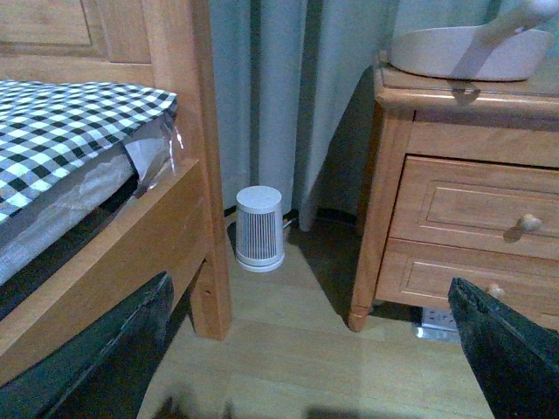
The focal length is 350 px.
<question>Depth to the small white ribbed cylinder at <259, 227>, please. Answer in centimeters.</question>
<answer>About 84.2 centimeters.</answer>
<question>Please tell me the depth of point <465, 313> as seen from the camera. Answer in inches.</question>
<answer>Estimated at 3.6 inches.</answer>
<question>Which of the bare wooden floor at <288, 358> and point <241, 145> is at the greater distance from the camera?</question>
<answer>Probably point <241, 145>.</answer>
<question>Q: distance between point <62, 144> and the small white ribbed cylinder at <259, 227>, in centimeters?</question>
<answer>They're about 59.0 centimeters apart.</answer>
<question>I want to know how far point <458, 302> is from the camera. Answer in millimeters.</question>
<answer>Around 95 millimeters.</answer>
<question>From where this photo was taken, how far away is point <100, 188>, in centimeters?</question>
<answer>The camera is 31.5 centimeters from point <100, 188>.</answer>
